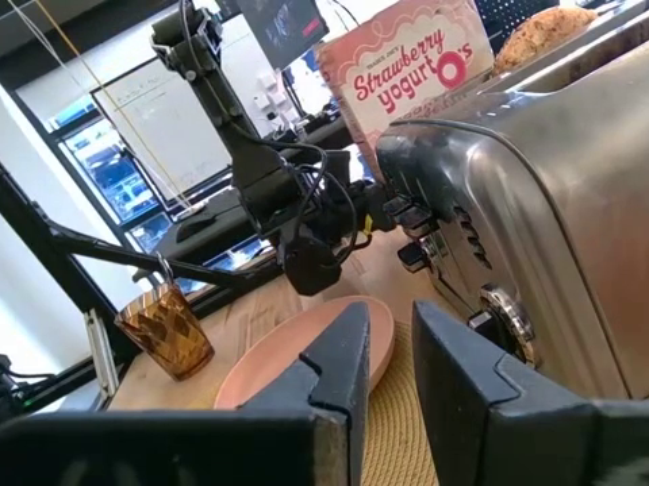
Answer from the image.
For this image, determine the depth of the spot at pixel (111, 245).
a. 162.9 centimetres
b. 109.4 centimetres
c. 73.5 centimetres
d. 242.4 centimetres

c

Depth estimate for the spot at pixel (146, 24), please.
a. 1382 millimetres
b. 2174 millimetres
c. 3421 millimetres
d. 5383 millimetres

c

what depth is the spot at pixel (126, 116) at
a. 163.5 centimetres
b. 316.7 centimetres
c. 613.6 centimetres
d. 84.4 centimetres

b

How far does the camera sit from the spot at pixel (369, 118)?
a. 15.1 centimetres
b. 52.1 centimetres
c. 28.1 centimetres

b

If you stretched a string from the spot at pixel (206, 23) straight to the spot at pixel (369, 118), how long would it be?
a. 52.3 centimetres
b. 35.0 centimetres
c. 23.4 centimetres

c

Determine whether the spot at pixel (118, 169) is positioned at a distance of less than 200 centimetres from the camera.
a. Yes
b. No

b

